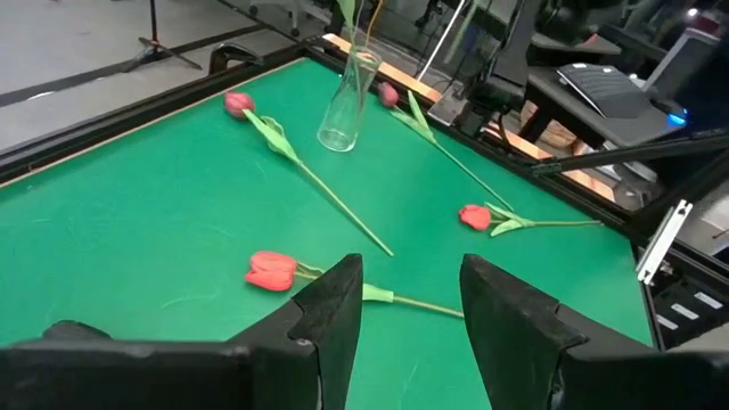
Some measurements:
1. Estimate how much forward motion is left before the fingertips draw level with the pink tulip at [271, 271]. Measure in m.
Estimated 0.215 m.
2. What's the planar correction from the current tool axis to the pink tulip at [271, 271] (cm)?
Move 10.3 cm left and 12.3 cm down.
